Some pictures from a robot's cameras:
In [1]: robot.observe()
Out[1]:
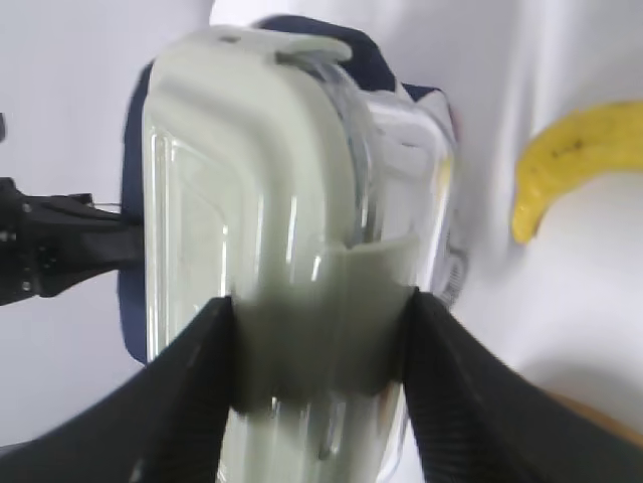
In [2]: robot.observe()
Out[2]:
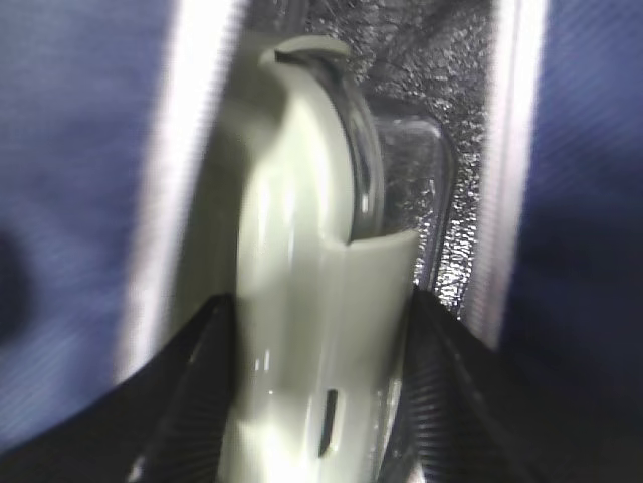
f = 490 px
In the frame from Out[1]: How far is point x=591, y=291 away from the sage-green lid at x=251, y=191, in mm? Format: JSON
{"answer_mm": 253}
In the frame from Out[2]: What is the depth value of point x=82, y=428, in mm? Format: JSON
{"answer_mm": 67}
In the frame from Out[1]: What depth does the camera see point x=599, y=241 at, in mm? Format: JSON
{"answer_mm": 279}
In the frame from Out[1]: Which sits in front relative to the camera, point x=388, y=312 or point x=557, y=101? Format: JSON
{"answer": "point x=388, y=312"}
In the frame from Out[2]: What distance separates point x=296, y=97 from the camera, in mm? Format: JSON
{"answer_mm": 90}
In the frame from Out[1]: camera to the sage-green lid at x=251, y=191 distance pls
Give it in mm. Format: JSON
{"answer_mm": 101}
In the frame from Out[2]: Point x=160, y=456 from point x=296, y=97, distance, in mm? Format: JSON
{"answer_mm": 61}
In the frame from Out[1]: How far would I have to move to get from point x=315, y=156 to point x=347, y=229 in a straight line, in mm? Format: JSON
{"answer_mm": 15}
